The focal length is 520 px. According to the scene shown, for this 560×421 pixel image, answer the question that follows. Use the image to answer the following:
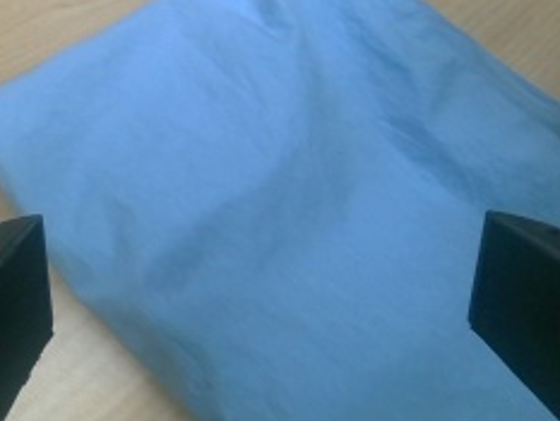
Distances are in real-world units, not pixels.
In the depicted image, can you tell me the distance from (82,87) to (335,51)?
4.26 inches

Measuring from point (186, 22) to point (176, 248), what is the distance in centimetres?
9.5

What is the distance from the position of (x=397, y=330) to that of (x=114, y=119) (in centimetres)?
13.4

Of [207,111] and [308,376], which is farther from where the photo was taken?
[207,111]

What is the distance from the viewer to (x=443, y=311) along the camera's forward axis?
21.2 cm

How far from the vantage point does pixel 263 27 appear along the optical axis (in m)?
0.222

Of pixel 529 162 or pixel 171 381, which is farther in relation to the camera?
pixel 529 162

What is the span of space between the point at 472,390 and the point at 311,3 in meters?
0.166

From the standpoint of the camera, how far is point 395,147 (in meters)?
0.231

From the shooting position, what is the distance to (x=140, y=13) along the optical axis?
210mm

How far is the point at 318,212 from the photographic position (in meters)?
0.216

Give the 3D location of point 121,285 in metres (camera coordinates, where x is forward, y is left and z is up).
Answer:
(0.173, 0.054, -0.026)

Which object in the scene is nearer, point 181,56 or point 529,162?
point 181,56

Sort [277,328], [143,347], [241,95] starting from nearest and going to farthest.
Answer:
[143,347]
[277,328]
[241,95]

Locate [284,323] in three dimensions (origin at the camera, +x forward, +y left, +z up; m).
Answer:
(0.193, -0.001, -0.041)

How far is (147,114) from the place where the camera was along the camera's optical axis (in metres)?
0.197

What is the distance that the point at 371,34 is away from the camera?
0.764 ft

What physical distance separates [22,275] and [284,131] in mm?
150

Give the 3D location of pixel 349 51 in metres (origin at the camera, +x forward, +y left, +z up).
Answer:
(0.231, -0.029, 0.069)

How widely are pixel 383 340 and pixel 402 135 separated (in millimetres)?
86

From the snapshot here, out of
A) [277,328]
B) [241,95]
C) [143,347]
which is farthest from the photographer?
[241,95]

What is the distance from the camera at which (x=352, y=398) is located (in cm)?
18.6

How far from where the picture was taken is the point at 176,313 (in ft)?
0.584
